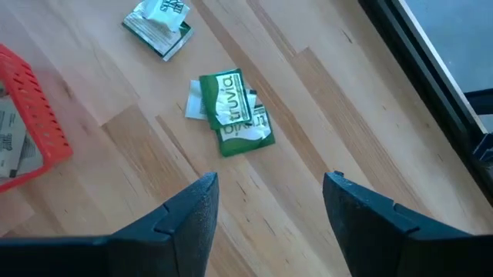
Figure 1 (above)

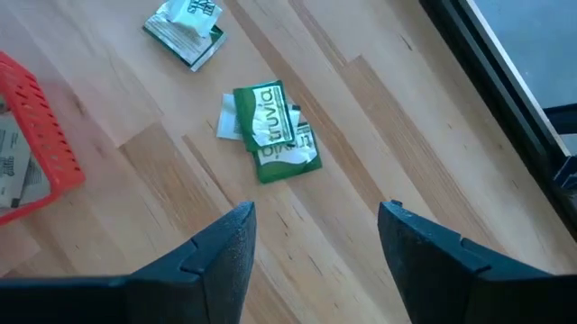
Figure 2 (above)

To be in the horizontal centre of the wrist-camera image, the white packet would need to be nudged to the right.
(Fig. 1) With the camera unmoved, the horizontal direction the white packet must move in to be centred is right.
